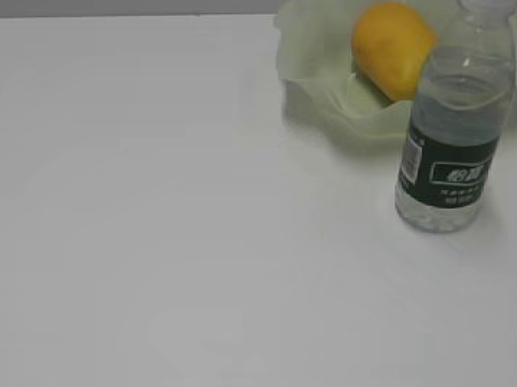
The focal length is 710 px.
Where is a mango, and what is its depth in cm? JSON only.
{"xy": [392, 48], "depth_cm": 55.5}
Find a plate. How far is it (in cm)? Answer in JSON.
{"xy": [313, 36], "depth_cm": 59.6}
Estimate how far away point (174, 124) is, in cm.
56.4
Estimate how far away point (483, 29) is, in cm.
39.3
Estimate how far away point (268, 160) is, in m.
0.54
